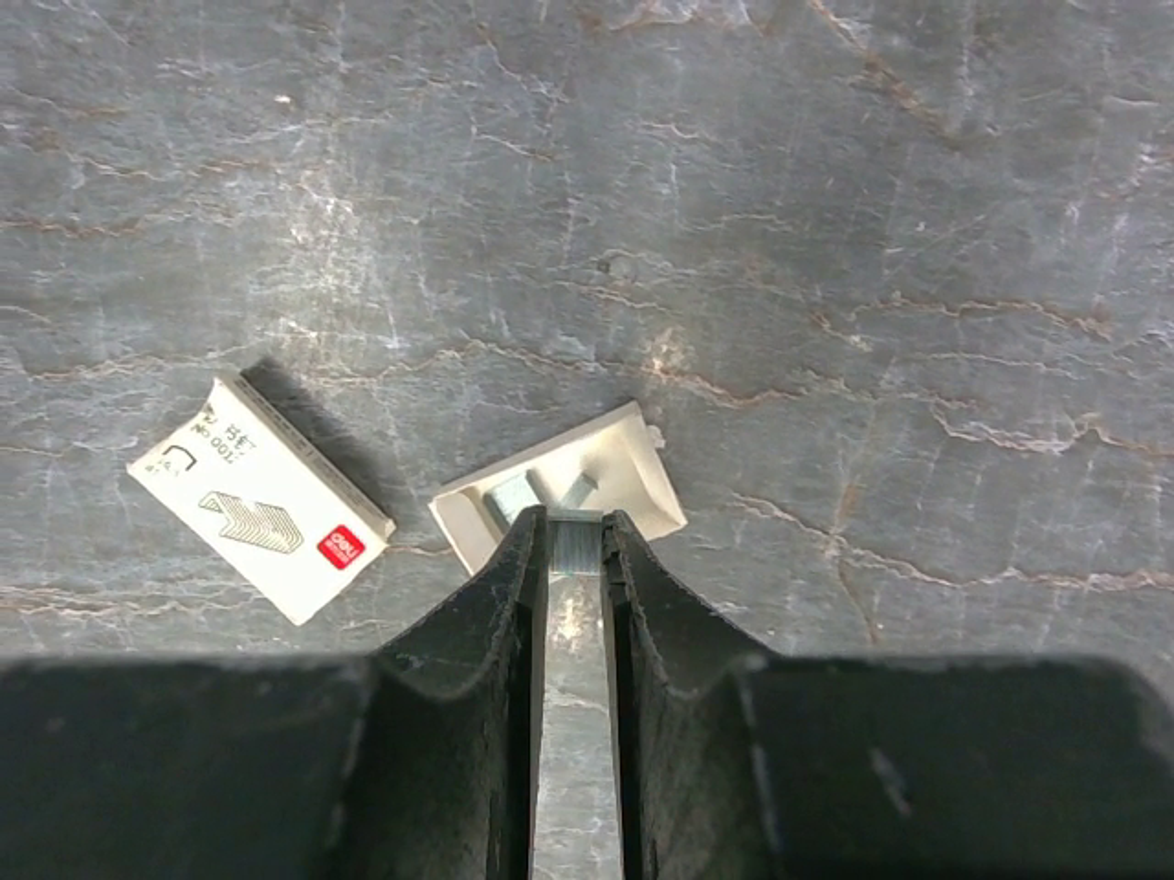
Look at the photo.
Give me the width of the white staple box at (x=257, y=499), please. A rough figure will do.
Answer:
Best guess: 0.03 meters.
Could you tell me how long the white staple box at (x=257, y=499) is in the real world? A rough figure will do.
Answer:
around 0.05 meters
What depth would a depth sensor at the camera report for the small white tray at (x=624, y=468)? A rough figure will do.
Answer:
Close to 0.18 meters.
Next, the distance between the white staple box at (x=257, y=499) and the small white tray at (x=624, y=468). A rough figure will do.
Answer:
I'd say 0.09 meters.
